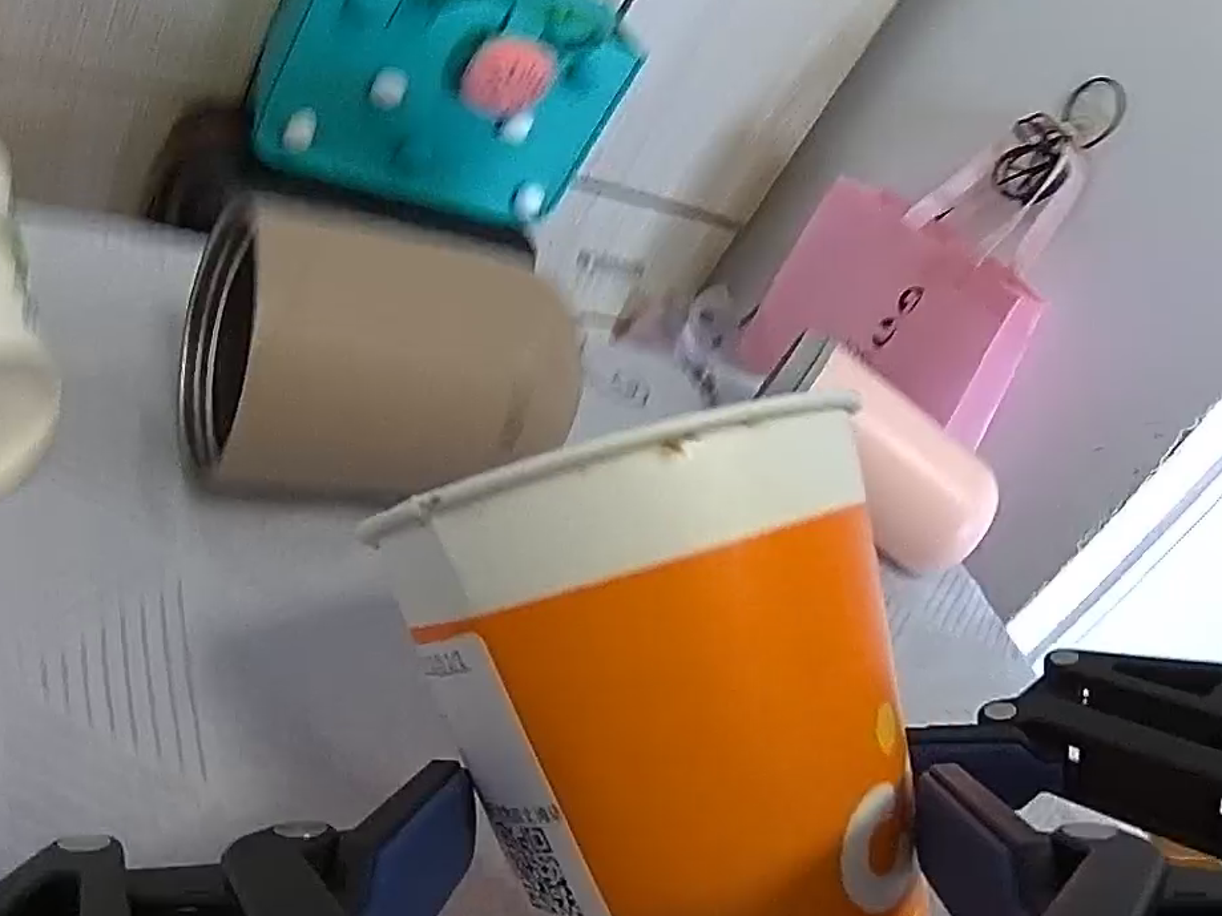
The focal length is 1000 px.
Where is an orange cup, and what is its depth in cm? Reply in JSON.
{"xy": [648, 625], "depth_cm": 12.5}
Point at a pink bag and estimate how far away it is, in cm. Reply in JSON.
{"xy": [876, 271], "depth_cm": 103.0}
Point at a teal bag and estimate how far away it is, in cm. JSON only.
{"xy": [426, 68], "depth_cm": 69.1}
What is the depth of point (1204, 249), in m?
0.82
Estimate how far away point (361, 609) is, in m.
0.25
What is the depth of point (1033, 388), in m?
0.96
